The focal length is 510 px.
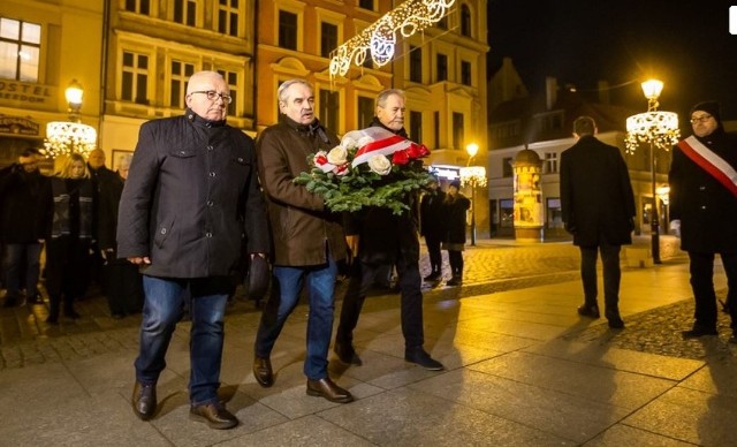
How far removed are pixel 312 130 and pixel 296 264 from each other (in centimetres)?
90

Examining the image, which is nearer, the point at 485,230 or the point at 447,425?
the point at 447,425

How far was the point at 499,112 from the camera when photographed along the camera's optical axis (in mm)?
49188

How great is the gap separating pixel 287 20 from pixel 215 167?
79.9 ft

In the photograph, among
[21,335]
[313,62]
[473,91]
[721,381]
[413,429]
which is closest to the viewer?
[413,429]

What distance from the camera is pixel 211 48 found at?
73.7 feet

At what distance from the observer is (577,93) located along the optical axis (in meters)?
44.5

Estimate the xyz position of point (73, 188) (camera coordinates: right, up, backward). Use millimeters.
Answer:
(-3524, 419, -6086)

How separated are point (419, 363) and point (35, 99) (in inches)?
762

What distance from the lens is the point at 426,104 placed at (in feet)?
98.4

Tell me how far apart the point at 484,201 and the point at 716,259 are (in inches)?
745

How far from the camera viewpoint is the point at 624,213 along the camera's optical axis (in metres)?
5.25

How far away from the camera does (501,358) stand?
159 inches

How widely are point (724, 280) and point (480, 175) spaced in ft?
56.7

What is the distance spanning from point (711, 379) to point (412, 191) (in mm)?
2357

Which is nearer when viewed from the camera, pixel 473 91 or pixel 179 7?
pixel 179 7

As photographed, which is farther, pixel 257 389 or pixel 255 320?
pixel 255 320

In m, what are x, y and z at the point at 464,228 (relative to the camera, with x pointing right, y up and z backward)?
(1.92, -0.10, -10.20)

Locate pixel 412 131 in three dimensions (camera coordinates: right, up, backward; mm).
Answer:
(2567, 5300, -29531)

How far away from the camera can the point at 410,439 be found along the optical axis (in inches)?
100

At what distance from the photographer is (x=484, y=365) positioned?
3.85 metres

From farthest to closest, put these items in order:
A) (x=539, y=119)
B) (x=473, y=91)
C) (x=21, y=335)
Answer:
(x=539, y=119)
(x=473, y=91)
(x=21, y=335)

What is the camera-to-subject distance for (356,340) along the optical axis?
4828mm
